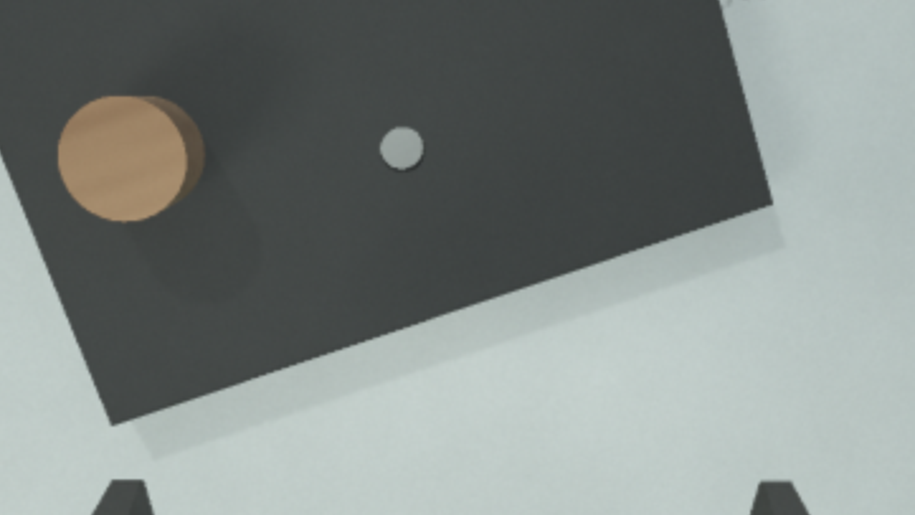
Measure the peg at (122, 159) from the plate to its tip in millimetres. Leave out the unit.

14

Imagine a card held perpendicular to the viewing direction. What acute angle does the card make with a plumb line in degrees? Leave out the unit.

80

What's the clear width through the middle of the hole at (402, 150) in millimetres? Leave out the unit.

6

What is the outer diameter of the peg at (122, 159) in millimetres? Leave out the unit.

15

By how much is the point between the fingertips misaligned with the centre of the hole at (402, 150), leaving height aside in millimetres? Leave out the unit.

37

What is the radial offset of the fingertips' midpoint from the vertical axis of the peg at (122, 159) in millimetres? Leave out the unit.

53

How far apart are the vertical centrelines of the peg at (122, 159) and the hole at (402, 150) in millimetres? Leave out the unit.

33

